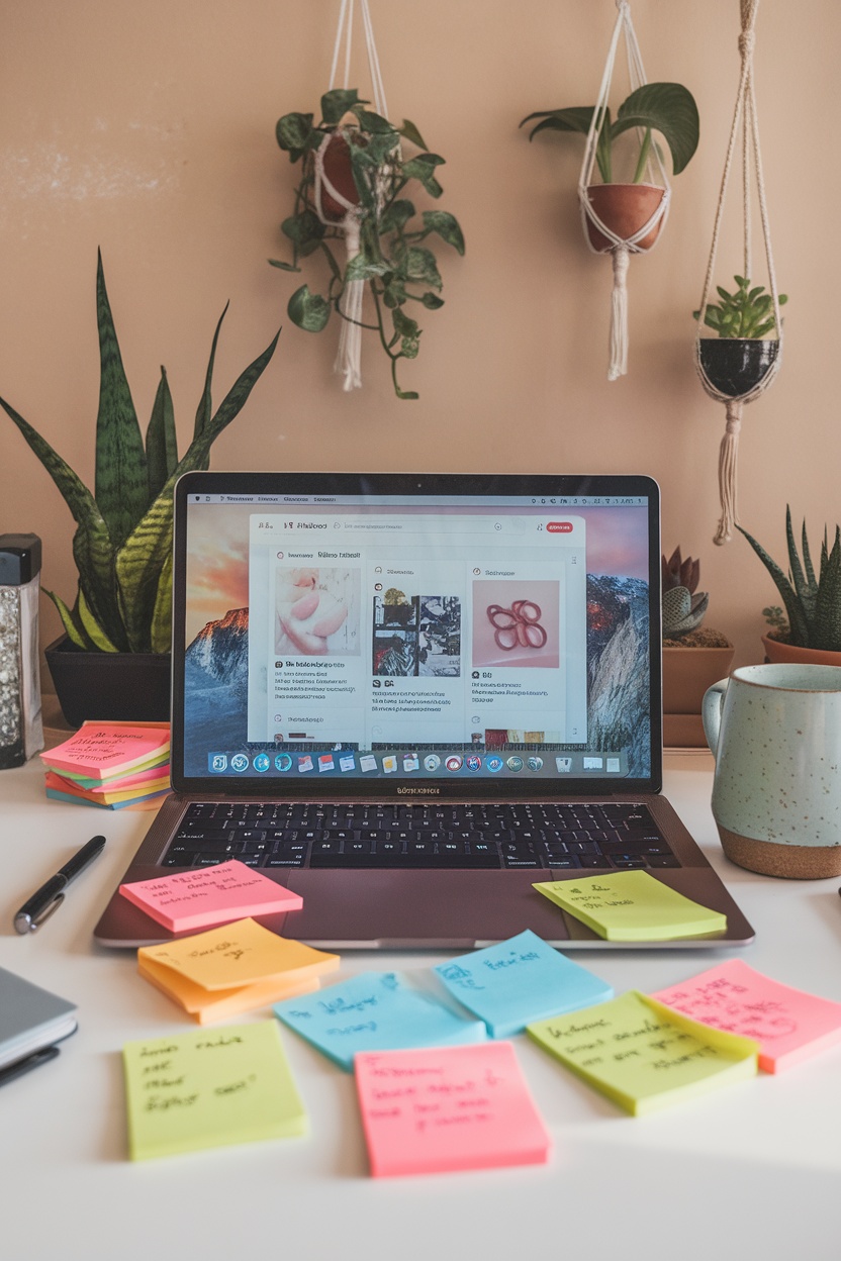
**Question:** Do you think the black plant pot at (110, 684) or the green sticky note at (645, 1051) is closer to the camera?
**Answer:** green sticky note

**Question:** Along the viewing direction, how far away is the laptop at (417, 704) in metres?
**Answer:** 0.951

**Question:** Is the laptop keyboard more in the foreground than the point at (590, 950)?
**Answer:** no

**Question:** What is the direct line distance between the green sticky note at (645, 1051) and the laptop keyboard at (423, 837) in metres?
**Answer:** 0.242

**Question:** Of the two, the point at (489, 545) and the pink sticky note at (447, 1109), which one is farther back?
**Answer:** point at (489, 545)

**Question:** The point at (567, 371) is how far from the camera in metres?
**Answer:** 1.160

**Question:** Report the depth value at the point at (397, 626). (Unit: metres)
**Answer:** 0.957

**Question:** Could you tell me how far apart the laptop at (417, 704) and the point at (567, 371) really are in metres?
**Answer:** 0.342

